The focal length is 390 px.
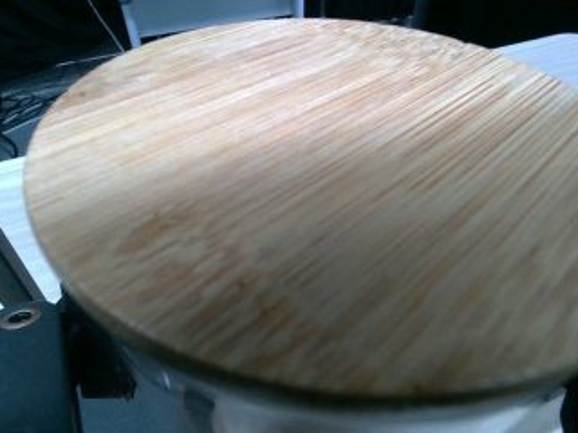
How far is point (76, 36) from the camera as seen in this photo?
1.715 meters

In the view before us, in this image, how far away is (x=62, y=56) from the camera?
175.5 cm

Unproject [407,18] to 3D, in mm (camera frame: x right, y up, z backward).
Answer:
(638, 1073, -2157)

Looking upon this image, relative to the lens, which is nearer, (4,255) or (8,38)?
(4,255)

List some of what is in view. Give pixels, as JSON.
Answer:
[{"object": "lid", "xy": [335, 197]}]

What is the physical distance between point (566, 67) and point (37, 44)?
6.586 ft

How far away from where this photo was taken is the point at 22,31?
161.9 centimetres

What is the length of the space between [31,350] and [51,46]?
6.903 ft

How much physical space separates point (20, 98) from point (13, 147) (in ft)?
1.474

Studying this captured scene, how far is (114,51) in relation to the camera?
71.46 inches

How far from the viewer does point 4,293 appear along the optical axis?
12.9 cm

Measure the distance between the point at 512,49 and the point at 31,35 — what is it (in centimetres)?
193.7

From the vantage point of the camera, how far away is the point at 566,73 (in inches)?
14.37

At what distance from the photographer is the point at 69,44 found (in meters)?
1.732

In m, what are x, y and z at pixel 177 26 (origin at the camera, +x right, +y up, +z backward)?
(-0.481, 0.823, -1.660)

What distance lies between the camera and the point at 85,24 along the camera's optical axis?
5.550ft
